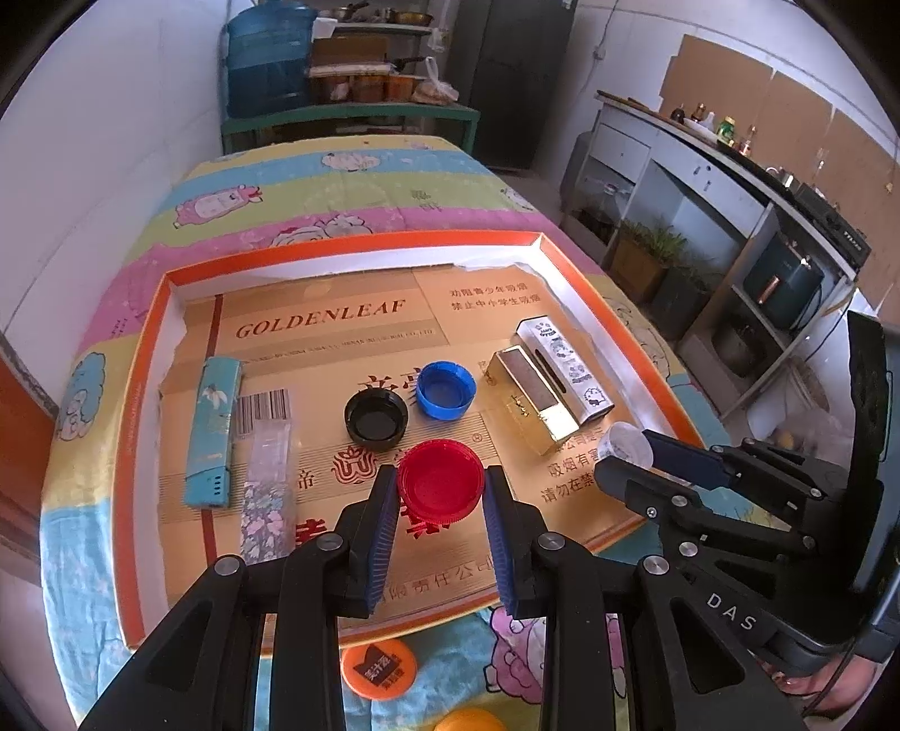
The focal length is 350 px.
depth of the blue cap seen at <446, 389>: 189 millimetres.
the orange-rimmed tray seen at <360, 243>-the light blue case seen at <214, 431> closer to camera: The light blue case.
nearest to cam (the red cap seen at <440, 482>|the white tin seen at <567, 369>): The red cap.
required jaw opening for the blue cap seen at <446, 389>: 31 millimetres.
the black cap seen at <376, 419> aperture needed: 30 millimetres.
